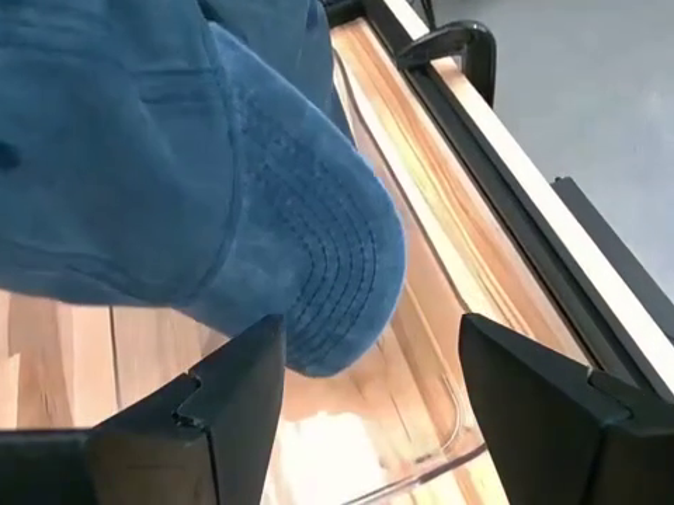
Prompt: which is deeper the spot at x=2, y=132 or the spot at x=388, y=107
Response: spot at x=388, y=107

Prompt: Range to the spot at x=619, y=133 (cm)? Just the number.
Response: 135.8

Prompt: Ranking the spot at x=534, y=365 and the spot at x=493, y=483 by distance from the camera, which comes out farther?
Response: spot at x=493, y=483

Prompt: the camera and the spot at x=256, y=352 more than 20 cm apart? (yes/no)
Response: no

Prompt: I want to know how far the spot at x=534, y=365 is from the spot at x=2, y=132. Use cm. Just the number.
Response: 14.7

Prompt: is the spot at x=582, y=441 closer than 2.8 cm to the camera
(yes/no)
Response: no

